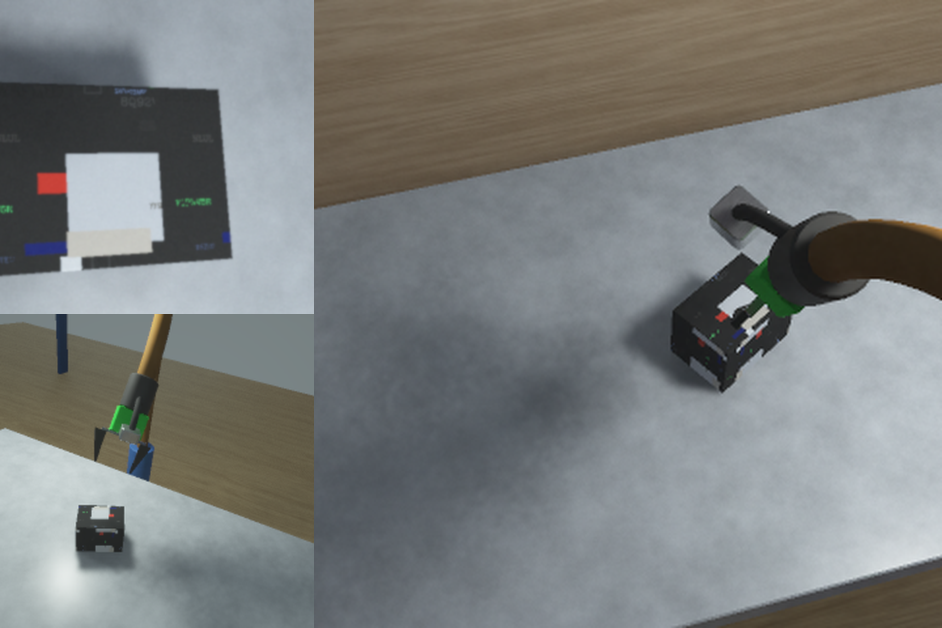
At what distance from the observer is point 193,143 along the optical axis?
0.673 feet

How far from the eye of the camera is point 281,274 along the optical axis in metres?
0.293

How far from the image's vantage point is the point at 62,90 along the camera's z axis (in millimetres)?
190

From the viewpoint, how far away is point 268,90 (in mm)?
314

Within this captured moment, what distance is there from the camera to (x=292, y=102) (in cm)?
31.8

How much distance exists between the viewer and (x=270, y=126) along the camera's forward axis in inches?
12.19

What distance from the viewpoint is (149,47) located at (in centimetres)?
29.2

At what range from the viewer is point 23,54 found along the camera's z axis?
265 millimetres
